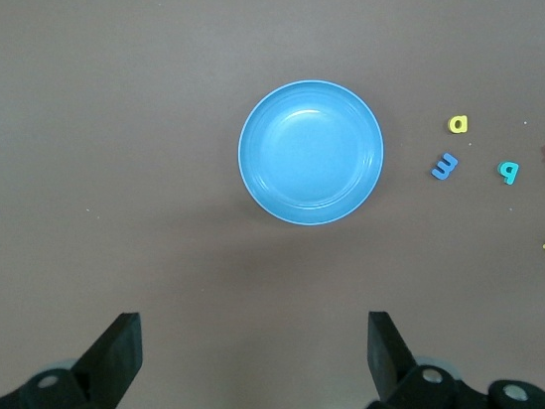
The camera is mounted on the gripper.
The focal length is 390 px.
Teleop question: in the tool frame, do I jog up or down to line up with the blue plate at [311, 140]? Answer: Up.
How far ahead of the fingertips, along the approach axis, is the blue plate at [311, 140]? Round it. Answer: About 0.38 meters.
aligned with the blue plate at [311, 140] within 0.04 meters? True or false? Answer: False.
